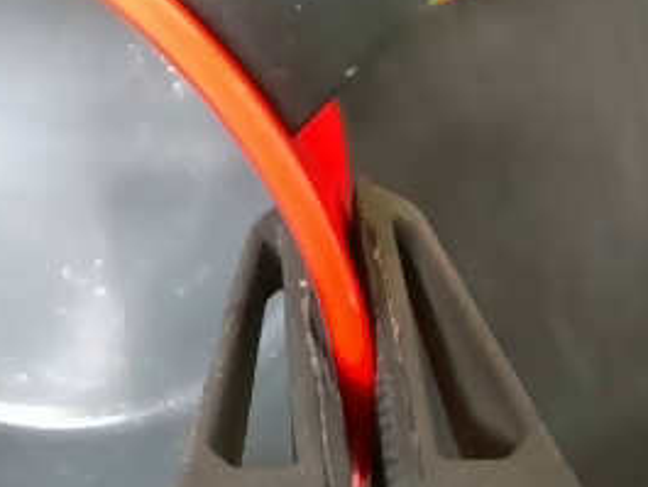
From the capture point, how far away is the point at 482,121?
0.249m

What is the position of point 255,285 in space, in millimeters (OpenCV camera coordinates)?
(-10, 6, 109)

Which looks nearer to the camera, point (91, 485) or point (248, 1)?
point (248, 1)

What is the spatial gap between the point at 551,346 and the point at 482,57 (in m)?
0.096

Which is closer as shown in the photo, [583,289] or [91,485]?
[91,485]

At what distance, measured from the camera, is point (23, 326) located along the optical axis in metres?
0.168

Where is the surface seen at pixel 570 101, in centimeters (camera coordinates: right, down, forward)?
(7.6, -4.4, 25.2)

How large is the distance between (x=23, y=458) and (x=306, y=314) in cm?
10.3

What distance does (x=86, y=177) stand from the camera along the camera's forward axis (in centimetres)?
15.1

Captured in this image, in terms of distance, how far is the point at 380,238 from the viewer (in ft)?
0.356

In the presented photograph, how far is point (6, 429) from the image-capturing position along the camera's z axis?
0.574 feet

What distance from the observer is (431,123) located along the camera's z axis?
0.247 meters

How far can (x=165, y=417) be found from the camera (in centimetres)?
17.4

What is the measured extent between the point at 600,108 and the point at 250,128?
192 millimetres

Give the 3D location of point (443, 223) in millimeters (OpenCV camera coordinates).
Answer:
(37, -6, 253)

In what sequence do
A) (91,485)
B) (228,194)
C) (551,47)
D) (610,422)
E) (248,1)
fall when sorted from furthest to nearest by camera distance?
1. (610,422)
2. (551,47)
3. (91,485)
4. (228,194)
5. (248,1)

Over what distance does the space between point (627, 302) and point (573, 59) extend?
80 mm

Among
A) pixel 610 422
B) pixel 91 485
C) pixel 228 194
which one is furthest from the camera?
pixel 610 422

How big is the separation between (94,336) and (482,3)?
0.507ft

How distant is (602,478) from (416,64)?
15.3 cm

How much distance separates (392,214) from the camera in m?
0.114

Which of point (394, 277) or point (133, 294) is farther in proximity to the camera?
point (133, 294)

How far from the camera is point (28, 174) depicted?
0.501ft
